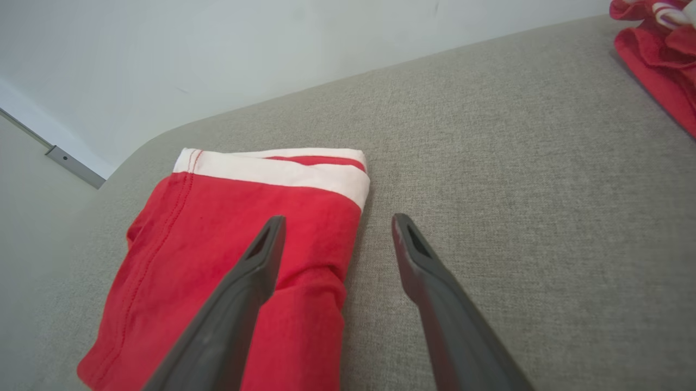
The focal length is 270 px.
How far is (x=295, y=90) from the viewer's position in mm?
501

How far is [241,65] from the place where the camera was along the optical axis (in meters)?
0.485

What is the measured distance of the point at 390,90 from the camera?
0.237 metres

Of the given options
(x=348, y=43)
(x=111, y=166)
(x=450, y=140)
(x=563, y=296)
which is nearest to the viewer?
(x=563, y=296)

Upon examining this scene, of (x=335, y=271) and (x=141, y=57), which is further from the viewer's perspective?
(x=141, y=57)

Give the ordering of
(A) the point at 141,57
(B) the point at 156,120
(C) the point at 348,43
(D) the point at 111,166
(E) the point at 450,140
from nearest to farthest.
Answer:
1. (E) the point at 450,140
2. (C) the point at 348,43
3. (A) the point at 141,57
4. (B) the point at 156,120
5. (D) the point at 111,166

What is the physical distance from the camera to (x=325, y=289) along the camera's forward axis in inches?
4.82

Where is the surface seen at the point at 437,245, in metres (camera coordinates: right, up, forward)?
(0.044, -0.025, 0.130)

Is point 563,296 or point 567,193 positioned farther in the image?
point 567,193

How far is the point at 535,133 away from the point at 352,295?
0.139 metres

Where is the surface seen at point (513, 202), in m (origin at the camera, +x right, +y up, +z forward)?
(0.082, -0.004, 0.131)

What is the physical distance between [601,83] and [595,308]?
15.2 centimetres

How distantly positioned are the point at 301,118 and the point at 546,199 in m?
0.202

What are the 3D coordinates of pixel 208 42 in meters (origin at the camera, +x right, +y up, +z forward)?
(-0.245, 0.269, 0.463)

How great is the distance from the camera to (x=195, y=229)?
0.170 m

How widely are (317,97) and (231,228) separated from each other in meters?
0.168

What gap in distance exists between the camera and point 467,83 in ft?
0.686

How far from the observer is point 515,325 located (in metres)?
0.102

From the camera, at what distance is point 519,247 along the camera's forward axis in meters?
0.118

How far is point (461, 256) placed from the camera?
12.3 centimetres

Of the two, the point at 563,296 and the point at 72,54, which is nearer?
the point at 563,296

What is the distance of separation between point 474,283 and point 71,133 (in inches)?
43.78

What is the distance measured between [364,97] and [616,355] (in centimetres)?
22.6
